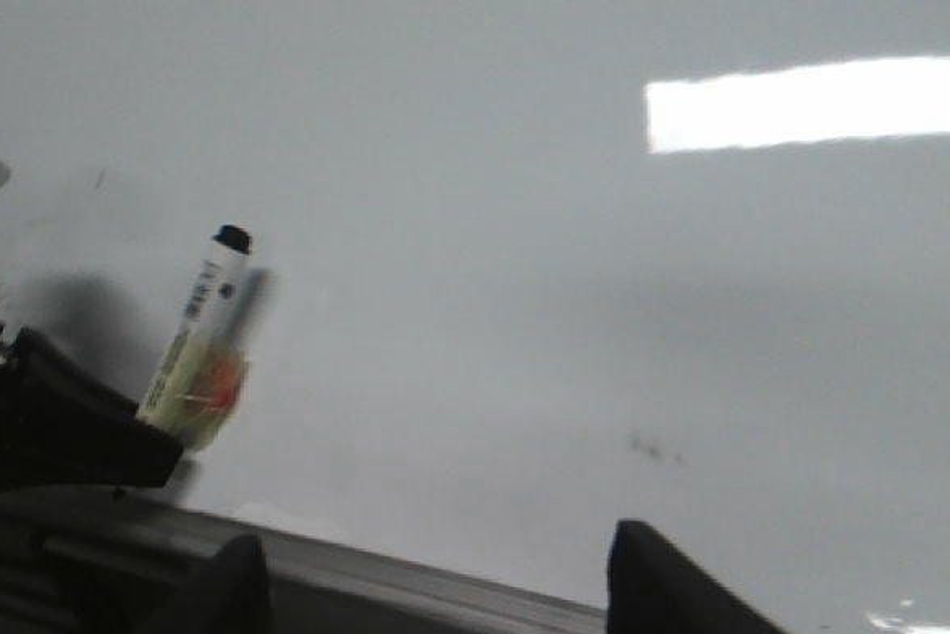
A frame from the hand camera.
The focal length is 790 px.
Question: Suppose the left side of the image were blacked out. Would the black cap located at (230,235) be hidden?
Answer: yes

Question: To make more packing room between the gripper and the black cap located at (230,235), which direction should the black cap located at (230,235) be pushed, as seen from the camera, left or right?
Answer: left

